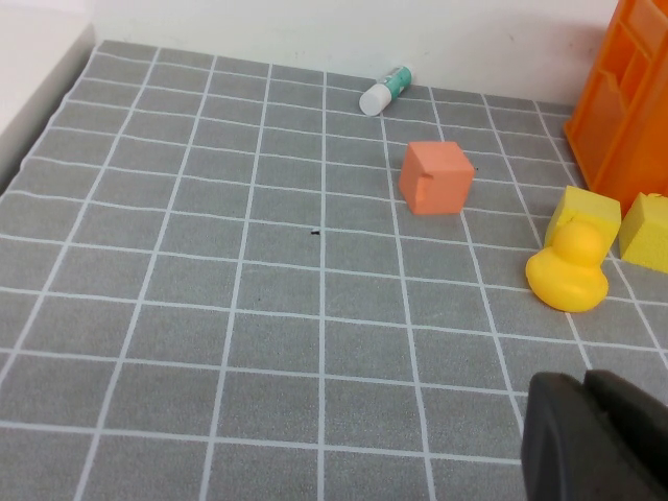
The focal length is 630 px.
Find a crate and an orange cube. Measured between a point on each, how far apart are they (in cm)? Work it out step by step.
Crate: pixel (626, 103), depth ≈ 44.8 cm
Orange cube: pixel (434, 176), depth ≈ 42.2 cm
Offset across the image ≈ 14.9 cm
Depth offset = 44.8 - 42.2 = 2.6 cm
Straight-line distance = sqrt(offset across the image^2 + depth offset^2) = sqrt(14.9^2 + 2.6^2) = 15.1 cm
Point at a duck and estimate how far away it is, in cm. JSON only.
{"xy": [569, 273], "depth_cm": 37.9}
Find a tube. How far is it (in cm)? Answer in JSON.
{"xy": [384, 91], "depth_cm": 53.7}
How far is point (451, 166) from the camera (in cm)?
42.5
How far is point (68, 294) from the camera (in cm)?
34.5
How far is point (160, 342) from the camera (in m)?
0.328
